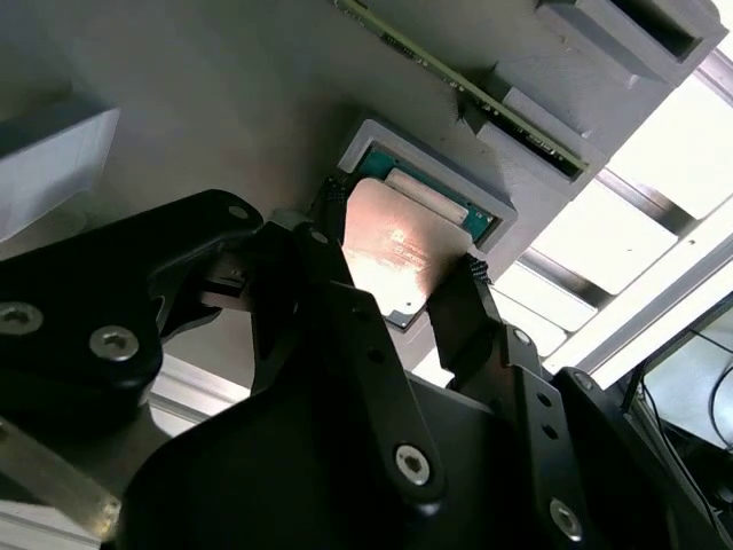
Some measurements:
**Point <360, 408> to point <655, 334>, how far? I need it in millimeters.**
176mm

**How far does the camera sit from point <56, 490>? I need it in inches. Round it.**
2in

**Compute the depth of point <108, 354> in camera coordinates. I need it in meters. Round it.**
0.06m

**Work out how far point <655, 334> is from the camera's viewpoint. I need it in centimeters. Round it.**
19cm

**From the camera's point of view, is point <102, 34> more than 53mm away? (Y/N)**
Y

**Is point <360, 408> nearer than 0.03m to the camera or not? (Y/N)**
N

